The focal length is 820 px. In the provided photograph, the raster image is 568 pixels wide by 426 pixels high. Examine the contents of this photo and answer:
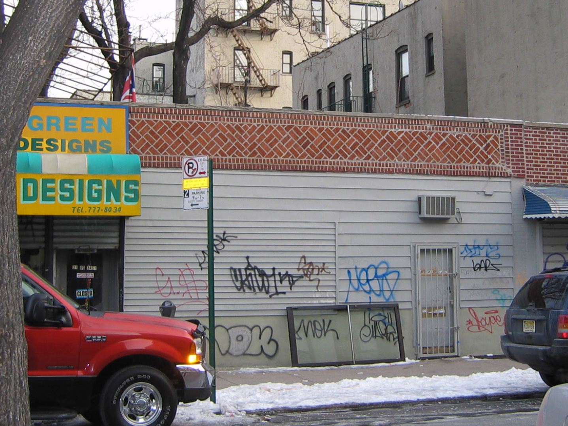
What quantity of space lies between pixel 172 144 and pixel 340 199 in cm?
317

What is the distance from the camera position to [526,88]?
20.6 meters

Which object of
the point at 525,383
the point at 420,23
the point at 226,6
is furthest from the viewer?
the point at 226,6

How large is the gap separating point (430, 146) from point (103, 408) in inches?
351

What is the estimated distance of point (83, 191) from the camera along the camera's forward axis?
12947 mm

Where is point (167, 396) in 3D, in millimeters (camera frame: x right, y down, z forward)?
(-1219, 1912, 8735)

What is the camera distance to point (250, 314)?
1426cm

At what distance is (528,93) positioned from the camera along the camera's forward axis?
20.5 meters

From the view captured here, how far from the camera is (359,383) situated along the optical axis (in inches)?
480

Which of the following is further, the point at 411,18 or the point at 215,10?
the point at 411,18

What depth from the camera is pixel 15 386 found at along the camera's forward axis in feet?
14.0

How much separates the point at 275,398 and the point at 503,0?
47.9 ft

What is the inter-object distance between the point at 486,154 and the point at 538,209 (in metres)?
1.46

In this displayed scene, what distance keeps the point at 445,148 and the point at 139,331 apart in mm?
8556

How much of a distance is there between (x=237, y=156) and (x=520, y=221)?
5.72 meters

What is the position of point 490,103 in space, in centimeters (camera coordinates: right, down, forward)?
(561, -299, 2207)

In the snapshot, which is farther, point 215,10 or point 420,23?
point 420,23

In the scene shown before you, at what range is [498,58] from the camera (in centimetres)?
2169

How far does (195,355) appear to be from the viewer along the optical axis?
893cm

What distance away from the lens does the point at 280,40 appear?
39839 mm

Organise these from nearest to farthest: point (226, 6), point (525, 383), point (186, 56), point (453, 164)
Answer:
point (525, 383), point (453, 164), point (186, 56), point (226, 6)

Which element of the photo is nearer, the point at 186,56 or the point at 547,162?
the point at 547,162

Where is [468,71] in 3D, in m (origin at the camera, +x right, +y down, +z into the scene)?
(5.24, -4.02, 23.02)
